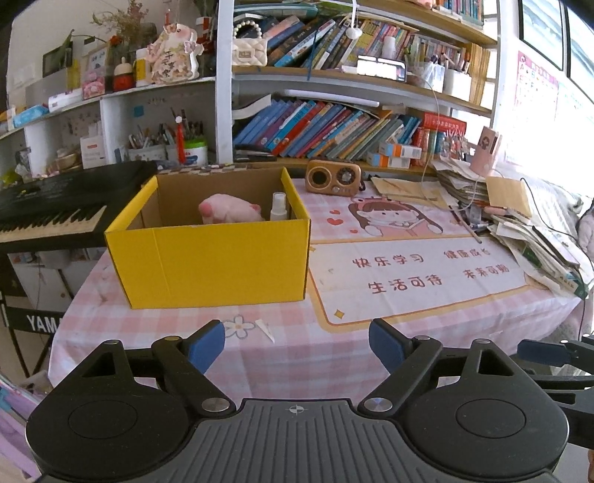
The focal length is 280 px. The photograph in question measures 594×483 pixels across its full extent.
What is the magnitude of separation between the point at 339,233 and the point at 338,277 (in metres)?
0.140

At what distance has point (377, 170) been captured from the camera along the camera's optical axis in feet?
2.736

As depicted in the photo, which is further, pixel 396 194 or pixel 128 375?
pixel 396 194

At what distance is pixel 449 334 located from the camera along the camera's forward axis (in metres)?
0.337

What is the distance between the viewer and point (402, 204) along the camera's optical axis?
0.677 meters

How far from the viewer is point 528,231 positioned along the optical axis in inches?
19.39

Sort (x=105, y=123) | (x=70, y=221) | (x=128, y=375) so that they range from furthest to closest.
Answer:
(x=105, y=123)
(x=70, y=221)
(x=128, y=375)

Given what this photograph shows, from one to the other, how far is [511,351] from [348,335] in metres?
0.426

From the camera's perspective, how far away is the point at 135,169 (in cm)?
66.6

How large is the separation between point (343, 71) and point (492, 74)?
0.613m

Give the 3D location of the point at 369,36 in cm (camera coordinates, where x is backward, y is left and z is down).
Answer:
(-64.2, -22.4, -68.5)

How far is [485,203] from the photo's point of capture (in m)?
0.689

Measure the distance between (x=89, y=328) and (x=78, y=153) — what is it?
86.8 cm

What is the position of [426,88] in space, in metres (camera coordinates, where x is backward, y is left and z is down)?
(-0.668, -0.391, -0.515)

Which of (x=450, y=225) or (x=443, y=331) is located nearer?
(x=443, y=331)

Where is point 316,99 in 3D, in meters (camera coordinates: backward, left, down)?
(-0.753, -0.056, -0.481)

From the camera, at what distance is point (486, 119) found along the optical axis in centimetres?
81.4

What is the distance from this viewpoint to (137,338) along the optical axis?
0.924 feet

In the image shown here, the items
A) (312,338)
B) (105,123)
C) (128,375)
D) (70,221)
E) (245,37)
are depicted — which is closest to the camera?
(128,375)

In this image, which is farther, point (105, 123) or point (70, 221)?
point (105, 123)

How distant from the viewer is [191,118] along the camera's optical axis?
2.848 feet

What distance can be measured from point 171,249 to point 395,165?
2.559ft

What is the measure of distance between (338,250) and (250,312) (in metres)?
0.202
